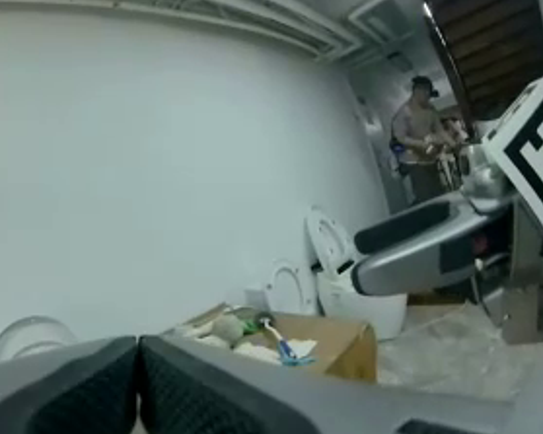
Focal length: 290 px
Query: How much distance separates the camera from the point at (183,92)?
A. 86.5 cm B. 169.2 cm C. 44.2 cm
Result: B.
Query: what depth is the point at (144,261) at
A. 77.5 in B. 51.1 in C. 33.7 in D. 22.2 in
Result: B.
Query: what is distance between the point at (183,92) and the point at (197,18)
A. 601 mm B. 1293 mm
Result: A.
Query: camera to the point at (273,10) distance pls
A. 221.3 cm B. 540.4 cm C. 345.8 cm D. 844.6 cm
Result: A.
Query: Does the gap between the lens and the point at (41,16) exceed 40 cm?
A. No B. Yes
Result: B.
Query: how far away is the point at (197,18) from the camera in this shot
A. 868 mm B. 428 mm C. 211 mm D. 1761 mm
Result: D.
